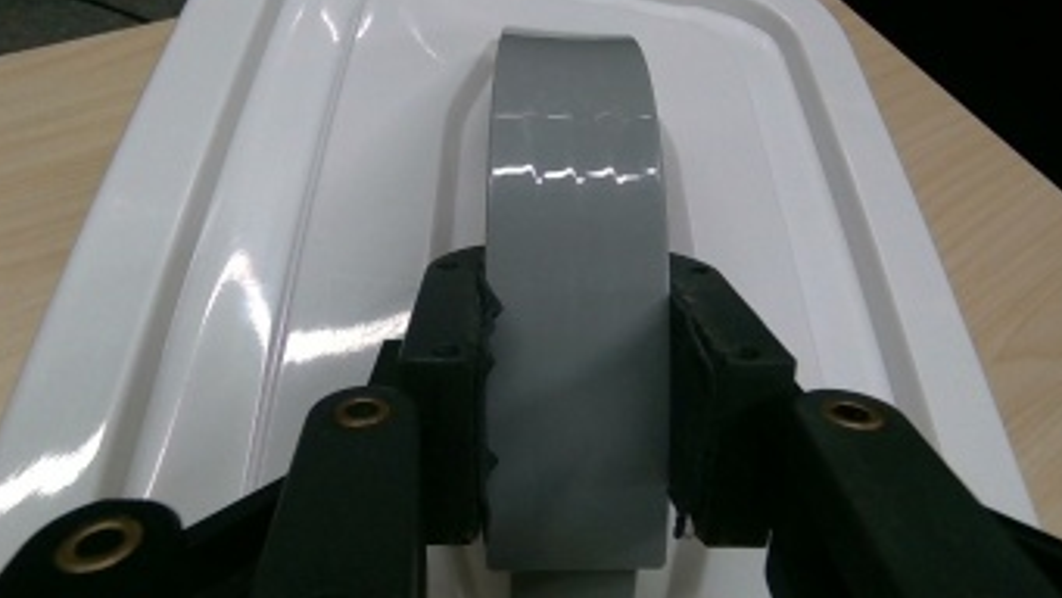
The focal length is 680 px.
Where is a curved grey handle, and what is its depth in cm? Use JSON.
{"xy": [574, 322], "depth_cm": 9.6}
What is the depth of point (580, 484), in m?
0.095
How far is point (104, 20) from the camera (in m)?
1.160
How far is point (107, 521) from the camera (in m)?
0.059
